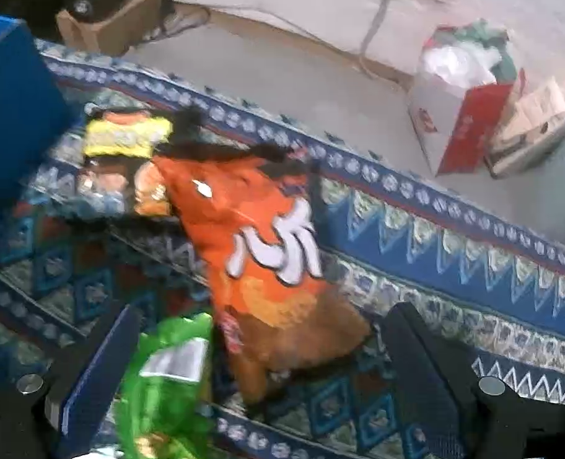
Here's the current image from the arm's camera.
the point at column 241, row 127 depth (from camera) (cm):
28.6
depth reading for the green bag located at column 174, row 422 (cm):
17.7
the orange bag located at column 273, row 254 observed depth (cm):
18.7
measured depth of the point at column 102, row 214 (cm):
23.0
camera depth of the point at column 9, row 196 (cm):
25.2
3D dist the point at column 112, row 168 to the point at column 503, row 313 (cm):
30.5
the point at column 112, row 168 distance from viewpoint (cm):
23.4
